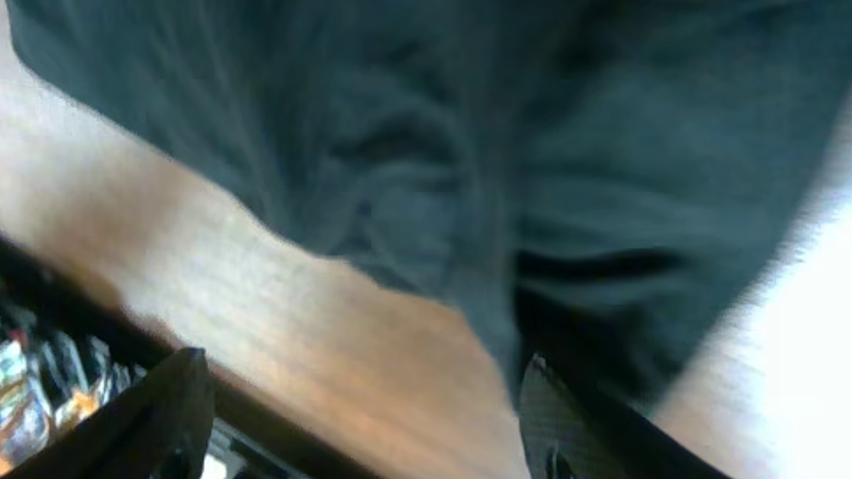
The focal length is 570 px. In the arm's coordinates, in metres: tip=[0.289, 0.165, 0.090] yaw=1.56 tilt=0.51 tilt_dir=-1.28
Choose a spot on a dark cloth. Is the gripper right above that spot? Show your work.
Dark cloth: at (499, 58)
Going straight down, the gripper lands at: (521, 136)
Offset right in the picture: about -0.010 m
Offset up in the picture: about 0.021 m
Picture right, in the arm's axes = (cos(yaw), sin(yaw)) = (cos(1.56), sin(1.56)) = (0.011, 1.000)
Picture up, in the arm's axes = (-sin(yaw), cos(yaw)) = (-1.000, 0.011)
Move = offset right * picture right + offset up * picture up = -0.010 * (0.011, 1.000) + 0.021 * (-1.000, 0.011) = (-0.021, -0.010) m
Target = tip + move = (0.289, 0.165) + (-0.021, -0.010) = (0.268, 0.155) m
Length of the move = sqrt((-0.021)^2 + (-0.010)^2) = 0.023 m
Lined up (within 0.02 m)? 0.023 >= 0.02, so no
